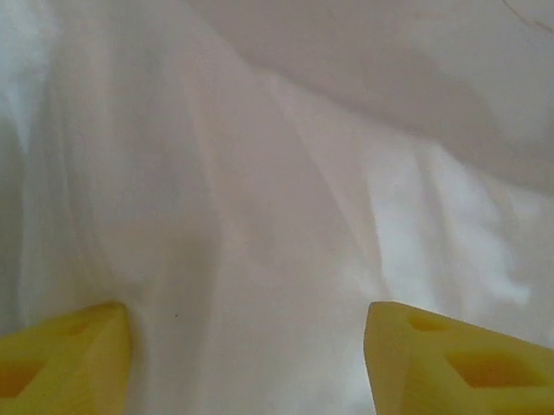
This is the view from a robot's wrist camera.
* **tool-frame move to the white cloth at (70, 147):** left 4.2cm, up 2.4cm, forward 3.2cm
